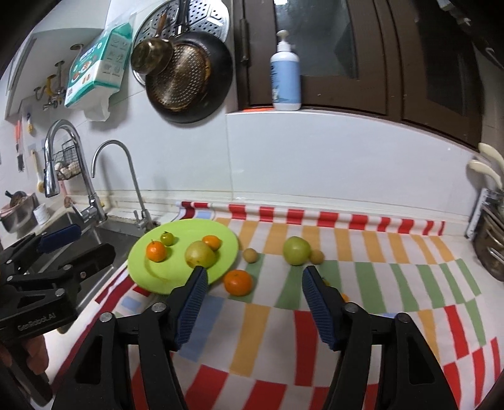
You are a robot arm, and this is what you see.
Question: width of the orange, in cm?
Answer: 4.3

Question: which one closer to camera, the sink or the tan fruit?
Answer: tan fruit

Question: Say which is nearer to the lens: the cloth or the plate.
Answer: cloth

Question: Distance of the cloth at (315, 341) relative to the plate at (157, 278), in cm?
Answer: 26.2

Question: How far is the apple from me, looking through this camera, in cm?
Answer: 30.6

